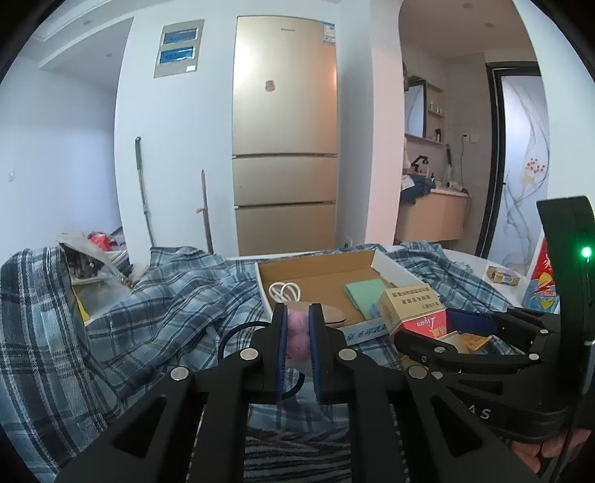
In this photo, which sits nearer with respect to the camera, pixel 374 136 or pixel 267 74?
pixel 267 74

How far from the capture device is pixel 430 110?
153.9cm

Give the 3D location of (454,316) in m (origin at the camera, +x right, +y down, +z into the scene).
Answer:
(0.139, 0.058, 0.160)

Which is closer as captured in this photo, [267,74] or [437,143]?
[267,74]

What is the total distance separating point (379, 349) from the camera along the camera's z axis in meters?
0.25

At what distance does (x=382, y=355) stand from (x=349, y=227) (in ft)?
4.66

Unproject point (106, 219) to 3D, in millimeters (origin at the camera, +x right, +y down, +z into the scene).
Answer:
(-2790, -458, 2445)

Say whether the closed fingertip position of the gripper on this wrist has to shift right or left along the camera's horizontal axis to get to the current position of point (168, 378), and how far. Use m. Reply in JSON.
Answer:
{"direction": "left", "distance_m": 0.042}

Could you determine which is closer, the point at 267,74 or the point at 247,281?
the point at 247,281

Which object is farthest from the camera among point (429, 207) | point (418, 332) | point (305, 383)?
point (429, 207)

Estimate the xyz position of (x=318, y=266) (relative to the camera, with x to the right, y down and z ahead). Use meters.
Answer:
(0.038, 0.028, 0.414)

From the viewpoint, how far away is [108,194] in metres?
2.46

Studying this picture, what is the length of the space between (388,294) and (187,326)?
0.743ft

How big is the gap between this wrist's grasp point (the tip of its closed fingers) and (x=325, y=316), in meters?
0.11

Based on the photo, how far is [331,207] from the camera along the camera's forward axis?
3.868 feet

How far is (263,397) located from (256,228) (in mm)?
1096

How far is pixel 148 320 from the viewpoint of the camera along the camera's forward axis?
9.55 inches

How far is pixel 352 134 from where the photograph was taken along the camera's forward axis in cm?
138.2

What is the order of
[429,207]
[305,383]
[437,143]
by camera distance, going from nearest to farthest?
[305,383] → [429,207] → [437,143]

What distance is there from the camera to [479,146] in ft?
4.57

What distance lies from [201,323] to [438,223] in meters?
1.75

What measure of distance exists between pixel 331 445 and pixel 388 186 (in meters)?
1.41

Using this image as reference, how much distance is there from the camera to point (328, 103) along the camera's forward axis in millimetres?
968

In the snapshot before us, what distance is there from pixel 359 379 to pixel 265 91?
114.7 cm

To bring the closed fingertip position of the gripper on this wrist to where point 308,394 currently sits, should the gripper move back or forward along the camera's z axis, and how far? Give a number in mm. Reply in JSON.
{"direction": "forward", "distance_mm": 62}

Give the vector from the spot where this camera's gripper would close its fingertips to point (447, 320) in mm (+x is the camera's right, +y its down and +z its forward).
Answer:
(136, 29, 37)

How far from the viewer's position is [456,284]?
35.6cm
